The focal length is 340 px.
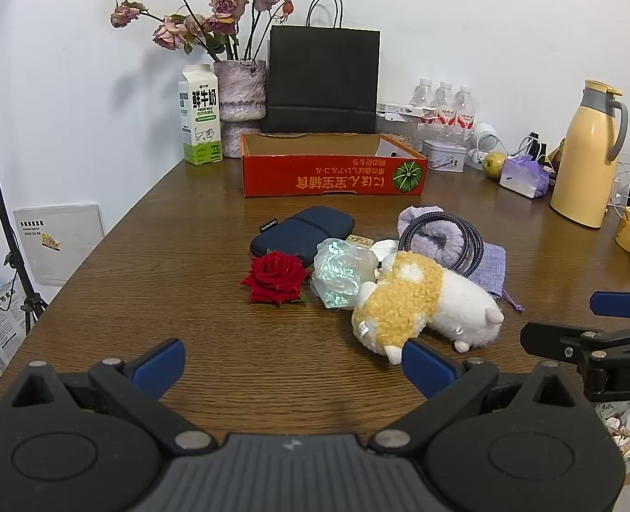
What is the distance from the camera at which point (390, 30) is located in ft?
2.398

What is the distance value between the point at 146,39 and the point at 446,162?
850mm

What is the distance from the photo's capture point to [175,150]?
2.818ft

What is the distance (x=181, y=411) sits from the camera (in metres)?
0.203

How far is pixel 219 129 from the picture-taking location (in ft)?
2.347

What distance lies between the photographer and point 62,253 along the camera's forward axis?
0.976 meters

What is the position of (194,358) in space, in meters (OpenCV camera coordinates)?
(-0.094, 0.081, 0.247)

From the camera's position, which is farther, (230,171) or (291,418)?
(230,171)

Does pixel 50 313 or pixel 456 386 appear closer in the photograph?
pixel 456 386

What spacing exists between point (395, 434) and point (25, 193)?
4.339 ft

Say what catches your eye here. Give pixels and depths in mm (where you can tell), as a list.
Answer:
- dark blue pouch (302,234): 379 mm
- shiny crinkled packet (341,272): 284 mm
- braided cable (469,240)
- yellow thermos (587,154)
- black paper bag (323,81): 701 mm
- open red cardboard box (332,177): 551 mm

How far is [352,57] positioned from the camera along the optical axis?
0.671 m

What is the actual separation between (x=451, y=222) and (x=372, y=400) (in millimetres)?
207

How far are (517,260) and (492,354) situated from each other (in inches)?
8.29

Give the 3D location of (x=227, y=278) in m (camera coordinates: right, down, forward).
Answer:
(-0.091, 0.024, 0.346)

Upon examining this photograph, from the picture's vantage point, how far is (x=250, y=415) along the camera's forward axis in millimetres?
208

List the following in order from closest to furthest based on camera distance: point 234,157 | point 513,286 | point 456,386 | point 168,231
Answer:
point 456,386
point 513,286
point 168,231
point 234,157

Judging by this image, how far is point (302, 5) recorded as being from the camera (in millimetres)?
688
